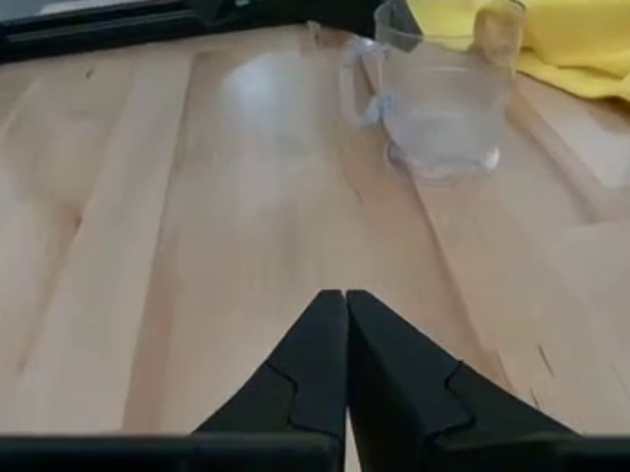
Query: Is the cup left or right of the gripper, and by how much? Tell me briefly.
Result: Roughly 5.9 centimetres right.
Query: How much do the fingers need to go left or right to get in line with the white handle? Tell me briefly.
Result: Around 3.4 centimetres right.
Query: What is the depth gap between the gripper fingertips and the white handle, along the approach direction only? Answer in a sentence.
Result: It's 27.2 centimetres.
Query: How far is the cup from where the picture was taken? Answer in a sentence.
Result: Its depth is about 27.8 centimetres.
